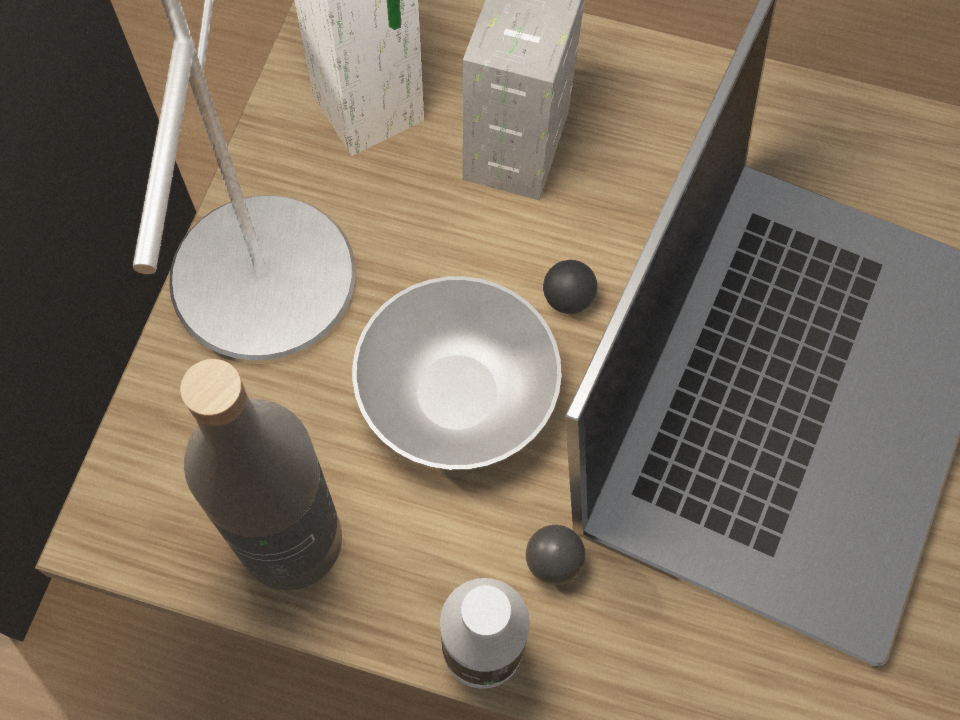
(1) Quick check: how far is the bottle @ (259, 480) from the box @ (518, 91) in inches?
Solution: Looks like 14.1 inches.
(2) What's the range from the camera to the box @ (518, 91) in inches?
Solution: 33.9 inches or so.
(3) Hey, which is nearer the camera, the bottle @ (259, 480) or the laptop @ (773, 393)?
Solution: The bottle is in front.
(4) Of the two, the spot at (479, 292) and the spot at (223, 385), which is closest to the camera?
Solution: The spot at (223, 385) is nearer.
(5) From the viewpoint of this shot, is the spot at (223, 644) under 26 inches away? Return a boolean.
Solution: False
(6) Distance between the laptop @ (773, 393) and the spot at (129, 328) please
In inches, please.
Solution: That's roughly 38.1 inches.
